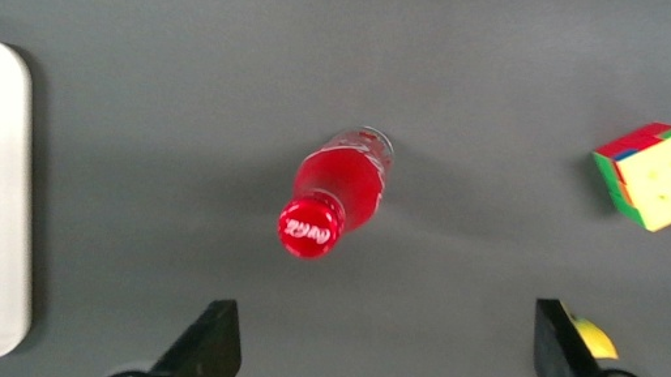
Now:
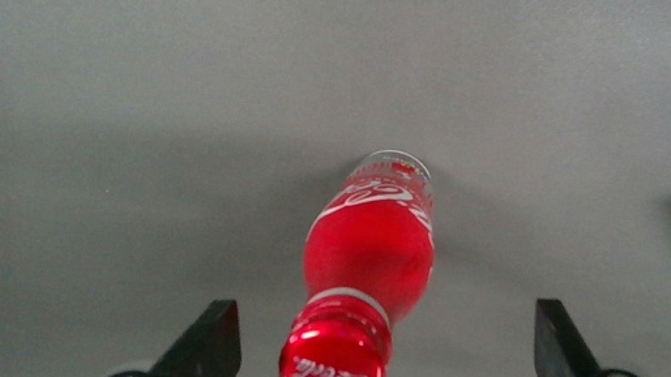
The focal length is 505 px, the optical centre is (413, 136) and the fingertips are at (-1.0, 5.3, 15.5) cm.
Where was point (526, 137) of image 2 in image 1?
[464, 115]
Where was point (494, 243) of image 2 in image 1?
[440, 197]
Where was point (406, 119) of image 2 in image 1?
[372, 102]
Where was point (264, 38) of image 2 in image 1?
[264, 42]
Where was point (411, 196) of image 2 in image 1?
[370, 150]
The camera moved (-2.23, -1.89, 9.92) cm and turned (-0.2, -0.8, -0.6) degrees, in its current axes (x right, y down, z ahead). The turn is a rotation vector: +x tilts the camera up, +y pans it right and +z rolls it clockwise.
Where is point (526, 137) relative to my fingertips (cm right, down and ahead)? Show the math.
Same point in image 1: (464, 115)
Lens distortion: small
Corrected for the turn = (464, 115) rotated by (0.2, 0.8, 0.6) degrees = (471, 114)
Disparity in x = 471 − 526 = -55 px
Pixels from centre = 471 − 413 = 58 px
Depth = (focal length × move right − pixels from centre × move ahead) ÷ disparity = (505 × (-2.23) − 58 × 9.92) ÷ (-55) = (-1126.15 − 575.36) ÷ (-55) = -1701.51 ÷ (-55) = 30.9 cm
Right of the camera = (x − centre x) × depth ÷ focal length = (526 − 413) × 30.9 ÷ 505 = 6.9 cm
Down from the camera = (y − centre y) × depth ÷ focal length = (137 − 136) × 30.9 ÷ 505 = 0.1 cm
From the fingertips = (right, down, depth) − fingertips = (6.9, 0.1, 30.9) − (-1.0, 5.3, 15.5) = (7.9, -5.2, 15.4) cm
Between the fingers? no
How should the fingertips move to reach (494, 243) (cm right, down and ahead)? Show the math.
Same point in image 1: (440, 197)
Lens distortion: small
Corrected for the turn = (440, 197) rotated by (0.2, 0.8, 0.6) degrees = (446, 196)
Disparity in x = 446 − 494 = -48 px
Pixels from centre = 446 − 413 = 33 px
Depth = (focal length × move right − pixels from centre × move ahead) ÷ disparity = (505 × (-2.23) − 33 × 9.92) ÷ (-48) = (-1126.15 − 327.36) ÷ (-48) = -1453.51 ÷ (-48) = 30.3 cm
Right of the camera = (x − centre x) × depth ÷ focal length = (494 − 413) × 30.3 ÷ 505 = 4.9 cm
Down from the camera = (y − centre y) × depth ÷ focal length = (243 − 136) × 30.3 ÷ 505 = 6.4 cm
From the fingertips = (right, down, depth) − fingertips = (4.9, 6.4, 30.3) − (-1.0, 5.3, 15.5) = (5.9, 1.1, 14.8) cm
Between the fingers? no
